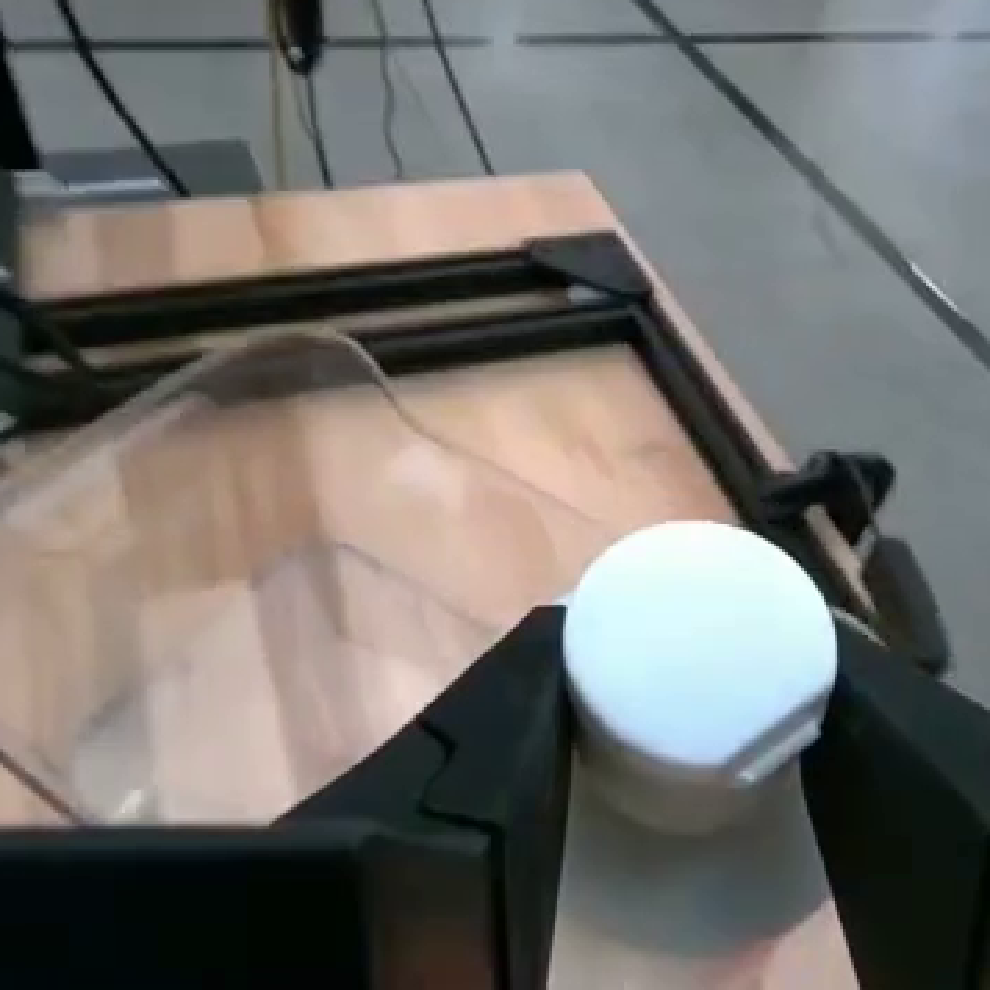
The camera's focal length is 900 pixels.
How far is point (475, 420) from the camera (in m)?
0.463
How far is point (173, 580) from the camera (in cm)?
37.2
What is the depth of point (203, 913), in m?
0.036
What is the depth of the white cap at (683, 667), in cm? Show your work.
Physical span ≈ 2.9 cm
Edges: (586, 756), (796, 566)
Span in pixels = √((796 − 586)² + (756 − 566)²) = 283 px
Depth = focal length × physical span / span in pixels = 900 × 2.9 / 283 = 9.2 cm
